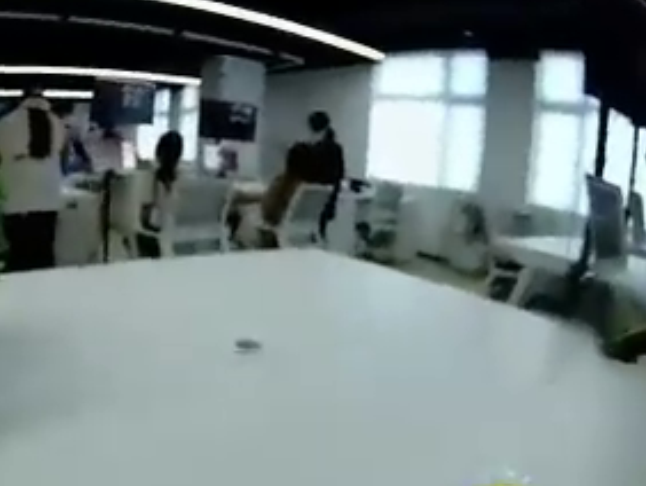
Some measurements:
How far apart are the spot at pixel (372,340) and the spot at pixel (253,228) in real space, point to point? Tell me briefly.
Around 2.70 m.
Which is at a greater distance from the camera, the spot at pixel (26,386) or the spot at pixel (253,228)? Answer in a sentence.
The farther one is the spot at pixel (253,228).
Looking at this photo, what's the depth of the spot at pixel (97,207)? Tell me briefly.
Maybe 3.08 m.
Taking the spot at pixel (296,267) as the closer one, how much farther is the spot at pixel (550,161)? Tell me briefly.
3.10 m, approximately.
